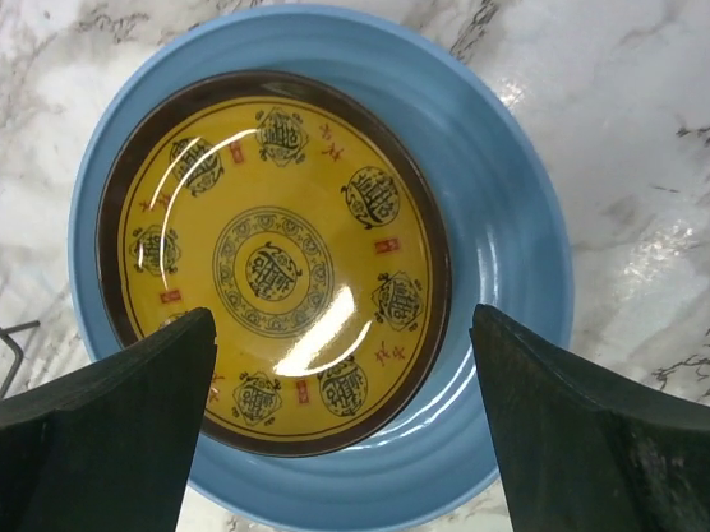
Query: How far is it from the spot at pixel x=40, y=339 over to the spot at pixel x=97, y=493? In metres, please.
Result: The distance is about 0.237 m.
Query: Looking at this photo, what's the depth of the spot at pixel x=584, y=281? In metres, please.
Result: Estimated at 0.193 m.
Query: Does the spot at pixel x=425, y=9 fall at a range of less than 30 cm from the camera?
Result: Yes
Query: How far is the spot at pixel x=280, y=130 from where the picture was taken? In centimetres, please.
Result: Roughly 18.8 cm from the viewpoint.
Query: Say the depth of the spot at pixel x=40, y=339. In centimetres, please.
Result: That's 28.2 cm.
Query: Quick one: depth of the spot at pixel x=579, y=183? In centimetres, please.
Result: Its depth is about 18.7 cm.
